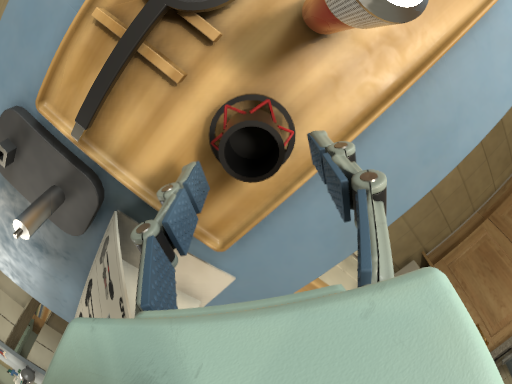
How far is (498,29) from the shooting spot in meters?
0.18

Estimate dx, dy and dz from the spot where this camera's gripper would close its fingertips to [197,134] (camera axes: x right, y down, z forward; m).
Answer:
(-0.059, -0.046, 0.085)

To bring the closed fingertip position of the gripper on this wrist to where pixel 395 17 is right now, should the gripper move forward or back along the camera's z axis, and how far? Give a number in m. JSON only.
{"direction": "back", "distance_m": 0.081}

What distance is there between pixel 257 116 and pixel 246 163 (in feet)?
0.16

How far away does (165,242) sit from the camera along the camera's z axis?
4.86 inches

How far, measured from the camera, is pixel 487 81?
218 mm

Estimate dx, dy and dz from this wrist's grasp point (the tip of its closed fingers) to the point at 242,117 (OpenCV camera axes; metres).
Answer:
(-0.011, -0.046, 0.030)

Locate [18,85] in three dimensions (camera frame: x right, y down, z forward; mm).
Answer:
(-305, -137, 216)

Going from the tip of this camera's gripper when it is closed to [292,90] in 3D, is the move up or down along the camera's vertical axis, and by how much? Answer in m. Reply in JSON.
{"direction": "up", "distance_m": 0.084}

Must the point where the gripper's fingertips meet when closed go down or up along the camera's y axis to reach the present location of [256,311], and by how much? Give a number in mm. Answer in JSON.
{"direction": "down", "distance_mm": 35}

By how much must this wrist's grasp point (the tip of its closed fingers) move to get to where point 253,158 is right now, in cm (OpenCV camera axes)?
(-0.2, -1.9, 7.5)

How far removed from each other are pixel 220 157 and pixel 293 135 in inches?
2.92

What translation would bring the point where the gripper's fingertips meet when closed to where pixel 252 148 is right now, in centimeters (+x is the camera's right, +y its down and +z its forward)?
(-0.3, -2.8, 7.0)

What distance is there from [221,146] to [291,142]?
72mm

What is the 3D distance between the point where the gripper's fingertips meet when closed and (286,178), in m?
0.12

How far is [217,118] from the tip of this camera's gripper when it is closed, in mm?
85

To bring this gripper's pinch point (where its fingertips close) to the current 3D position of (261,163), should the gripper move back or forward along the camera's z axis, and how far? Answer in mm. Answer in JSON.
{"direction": "forward", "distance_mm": 62}

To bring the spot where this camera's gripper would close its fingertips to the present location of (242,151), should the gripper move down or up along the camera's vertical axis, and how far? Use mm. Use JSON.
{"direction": "up", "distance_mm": 25}

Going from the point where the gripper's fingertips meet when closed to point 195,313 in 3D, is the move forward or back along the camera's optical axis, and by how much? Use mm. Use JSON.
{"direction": "back", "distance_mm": 115}

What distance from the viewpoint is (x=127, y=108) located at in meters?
0.24
